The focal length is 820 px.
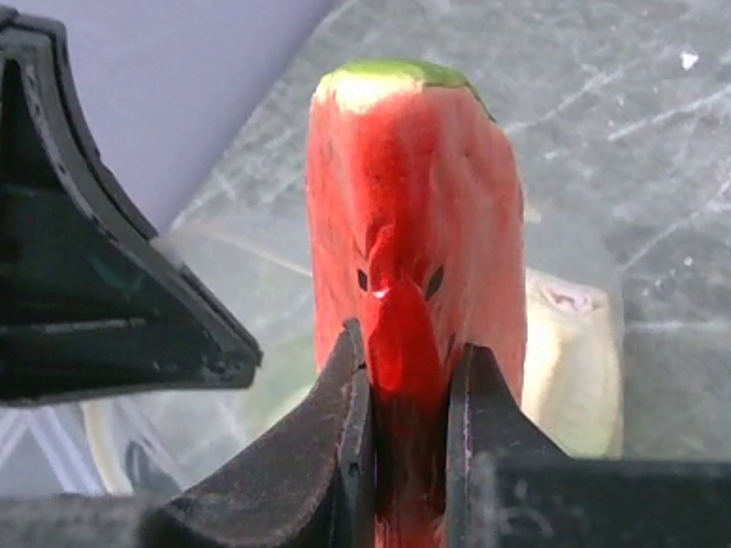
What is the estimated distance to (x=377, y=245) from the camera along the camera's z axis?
3.99 inches

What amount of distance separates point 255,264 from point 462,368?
0.54 m

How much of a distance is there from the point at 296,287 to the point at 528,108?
21.5cm

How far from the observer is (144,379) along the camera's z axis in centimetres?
25.5

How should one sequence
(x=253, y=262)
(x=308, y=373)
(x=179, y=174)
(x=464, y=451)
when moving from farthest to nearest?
1. (x=179, y=174)
2. (x=253, y=262)
3. (x=308, y=373)
4. (x=464, y=451)

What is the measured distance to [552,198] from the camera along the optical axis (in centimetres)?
51.6

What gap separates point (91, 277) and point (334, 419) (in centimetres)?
15.3

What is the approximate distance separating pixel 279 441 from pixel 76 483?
645 mm

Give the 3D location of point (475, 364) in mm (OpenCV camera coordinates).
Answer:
(17, 14, 124)

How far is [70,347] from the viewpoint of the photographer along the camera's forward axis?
0.801ft

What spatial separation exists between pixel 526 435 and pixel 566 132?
0.46 metres

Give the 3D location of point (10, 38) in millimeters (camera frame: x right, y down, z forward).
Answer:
(-84, -57, 205)

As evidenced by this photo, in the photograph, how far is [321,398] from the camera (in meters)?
0.11

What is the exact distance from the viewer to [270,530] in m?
0.07

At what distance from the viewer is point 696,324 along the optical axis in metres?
0.43

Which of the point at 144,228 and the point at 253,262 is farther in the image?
the point at 253,262

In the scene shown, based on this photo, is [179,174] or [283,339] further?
[179,174]

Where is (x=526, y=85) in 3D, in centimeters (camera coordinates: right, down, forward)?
(11.3, -13.1, 56.0)

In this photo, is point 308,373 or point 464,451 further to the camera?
point 308,373

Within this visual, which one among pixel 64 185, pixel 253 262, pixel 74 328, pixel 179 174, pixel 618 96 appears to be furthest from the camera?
pixel 179 174

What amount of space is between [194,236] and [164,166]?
7.0 cm

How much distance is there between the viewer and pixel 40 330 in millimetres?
237

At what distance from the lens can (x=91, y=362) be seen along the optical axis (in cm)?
24.8
